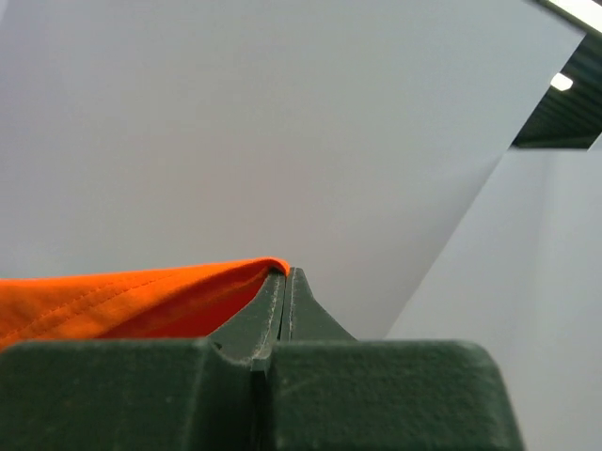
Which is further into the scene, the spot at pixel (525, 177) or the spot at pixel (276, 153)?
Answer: spot at pixel (276, 153)
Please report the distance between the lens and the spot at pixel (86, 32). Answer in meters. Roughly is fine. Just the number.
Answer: 0.86
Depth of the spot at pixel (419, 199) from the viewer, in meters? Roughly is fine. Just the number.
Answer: 0.87
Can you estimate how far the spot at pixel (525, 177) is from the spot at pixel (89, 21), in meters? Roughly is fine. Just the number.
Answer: 1.03
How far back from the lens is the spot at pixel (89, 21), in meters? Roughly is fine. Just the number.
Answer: 0.86
